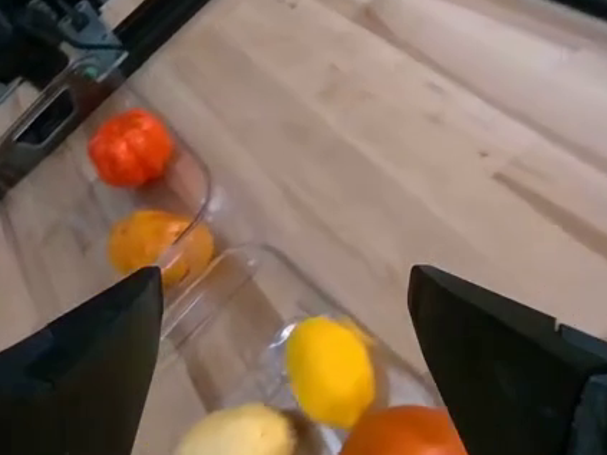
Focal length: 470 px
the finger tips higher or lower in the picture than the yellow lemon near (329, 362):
higher
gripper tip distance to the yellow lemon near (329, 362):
185 mm
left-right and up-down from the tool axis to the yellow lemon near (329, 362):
right: 36 mm, down: 127 mm
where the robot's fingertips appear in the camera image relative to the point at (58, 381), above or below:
above
